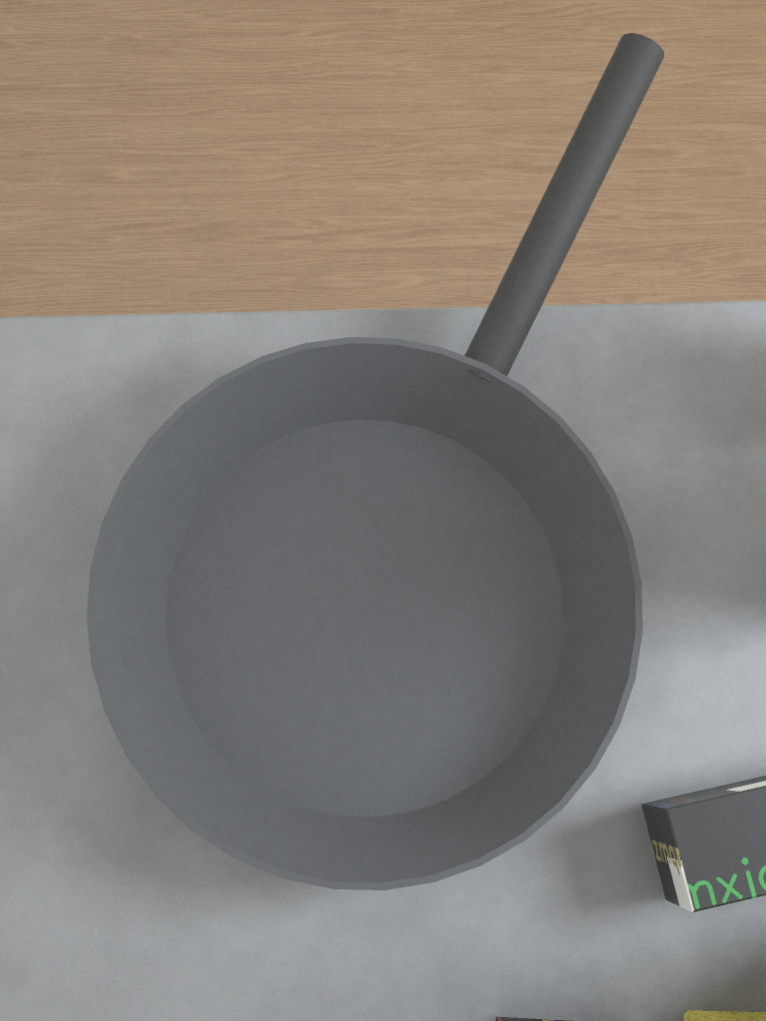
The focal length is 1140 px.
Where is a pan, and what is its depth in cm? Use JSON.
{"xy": [378, 585], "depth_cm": 53.5}
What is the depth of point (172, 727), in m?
0.505
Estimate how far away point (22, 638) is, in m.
0.529
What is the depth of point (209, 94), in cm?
163.3
